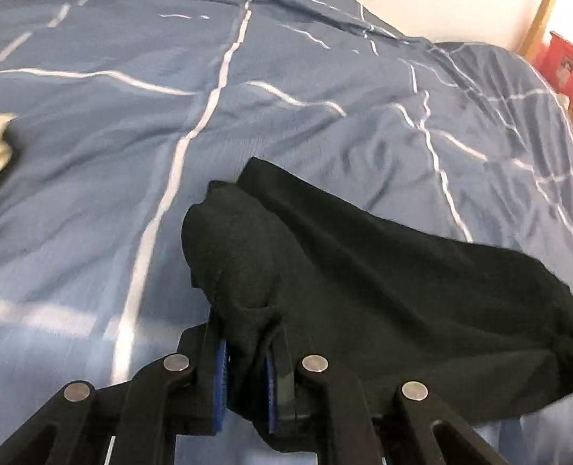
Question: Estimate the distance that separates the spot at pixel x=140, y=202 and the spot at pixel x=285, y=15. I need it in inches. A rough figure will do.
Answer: 24

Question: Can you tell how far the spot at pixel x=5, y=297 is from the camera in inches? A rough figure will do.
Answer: 5

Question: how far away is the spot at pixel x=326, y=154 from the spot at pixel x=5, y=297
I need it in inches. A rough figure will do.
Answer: 12

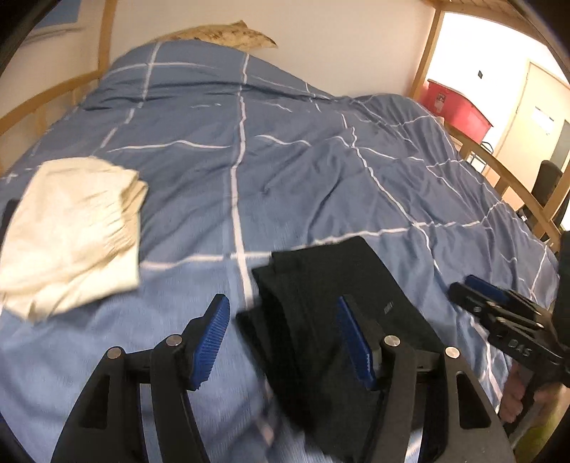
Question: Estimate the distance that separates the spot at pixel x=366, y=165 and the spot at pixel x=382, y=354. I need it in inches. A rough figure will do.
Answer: 20

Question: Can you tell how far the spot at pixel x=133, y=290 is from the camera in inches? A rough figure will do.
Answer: 7

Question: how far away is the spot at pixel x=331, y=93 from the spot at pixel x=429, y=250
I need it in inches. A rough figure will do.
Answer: 43

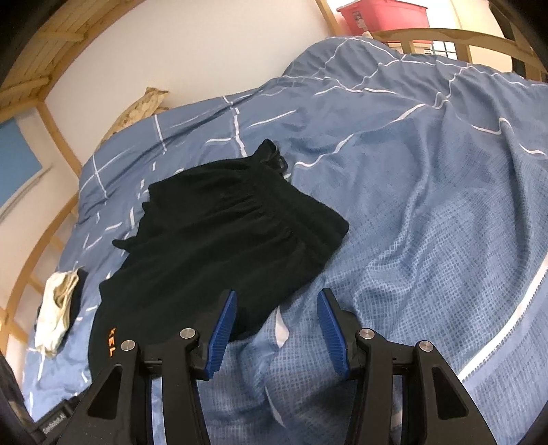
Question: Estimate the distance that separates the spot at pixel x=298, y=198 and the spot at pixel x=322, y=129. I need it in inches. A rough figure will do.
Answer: 8

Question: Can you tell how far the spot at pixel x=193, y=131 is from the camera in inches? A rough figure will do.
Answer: 27

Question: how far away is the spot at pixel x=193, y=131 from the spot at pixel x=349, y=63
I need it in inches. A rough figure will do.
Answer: 25

